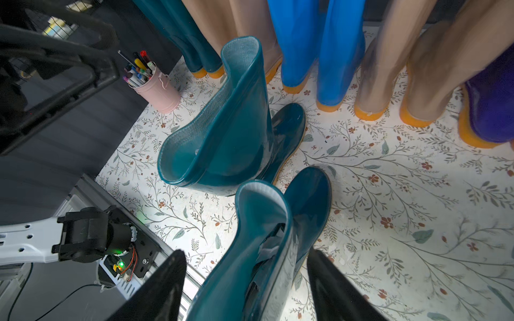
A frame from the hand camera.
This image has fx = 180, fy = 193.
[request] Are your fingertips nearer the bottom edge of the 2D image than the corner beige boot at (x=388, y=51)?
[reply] Yes.
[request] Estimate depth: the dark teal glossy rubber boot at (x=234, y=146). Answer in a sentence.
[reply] Its depth is about 19.2 cm.
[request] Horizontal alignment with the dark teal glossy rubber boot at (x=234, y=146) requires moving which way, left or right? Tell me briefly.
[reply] Left!
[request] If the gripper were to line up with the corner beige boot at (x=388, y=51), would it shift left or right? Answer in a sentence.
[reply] It's right for the corner beige boot at (x=388, y=51).
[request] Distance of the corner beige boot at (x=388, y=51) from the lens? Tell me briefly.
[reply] Roughly 24.5 cm.
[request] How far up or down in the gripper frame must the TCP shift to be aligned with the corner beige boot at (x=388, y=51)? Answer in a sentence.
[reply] I'd say 9.9 cm up.
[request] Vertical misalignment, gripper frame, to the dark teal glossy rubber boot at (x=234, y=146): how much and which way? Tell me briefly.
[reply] Just 1.2 cm up.
